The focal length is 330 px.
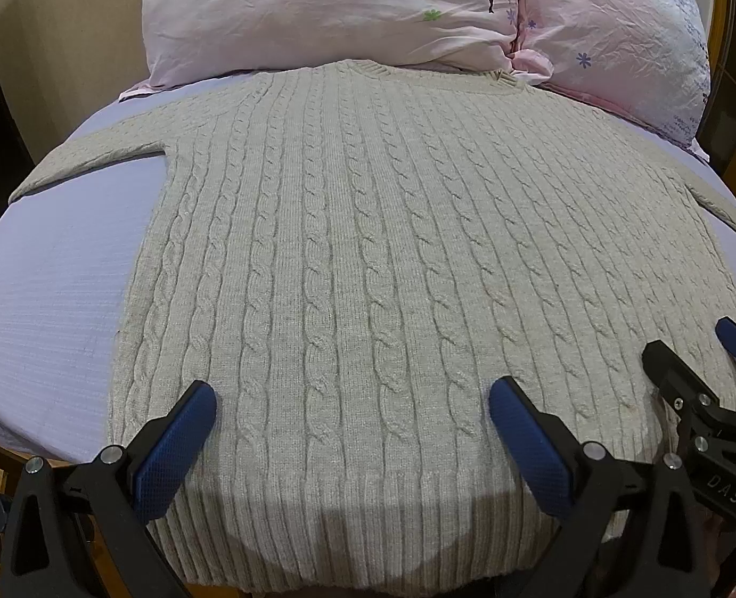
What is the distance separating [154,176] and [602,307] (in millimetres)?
296

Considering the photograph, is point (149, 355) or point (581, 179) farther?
point (581, 179)

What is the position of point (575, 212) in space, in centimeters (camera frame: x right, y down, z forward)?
(13.6, -5.5, 17.9)

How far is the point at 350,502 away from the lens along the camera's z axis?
3.55 inches

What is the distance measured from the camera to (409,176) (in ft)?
0.612

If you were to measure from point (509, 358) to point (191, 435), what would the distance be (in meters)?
0.117

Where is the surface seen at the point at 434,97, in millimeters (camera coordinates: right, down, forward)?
(68, -195, 274)

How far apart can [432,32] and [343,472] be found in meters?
0.445

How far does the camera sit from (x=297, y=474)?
94 millimetres

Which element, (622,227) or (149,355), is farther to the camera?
(622,227)

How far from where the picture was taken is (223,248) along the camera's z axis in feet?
0.481

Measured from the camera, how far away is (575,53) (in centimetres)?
30.1

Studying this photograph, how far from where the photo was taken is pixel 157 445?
66mm

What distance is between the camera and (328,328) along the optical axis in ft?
0.411

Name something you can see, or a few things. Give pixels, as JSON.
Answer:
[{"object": "lavender sheet", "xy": [34, 291]}, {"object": "beige cable-knit sweater", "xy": [354, 242]}]

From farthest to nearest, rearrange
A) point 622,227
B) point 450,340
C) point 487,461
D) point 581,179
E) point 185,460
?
point 581,179 > point 622,227 > point 450,340 > point 487,461 > point 185,460

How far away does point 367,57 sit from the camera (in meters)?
0.328

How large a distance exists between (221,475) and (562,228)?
20.7 cm
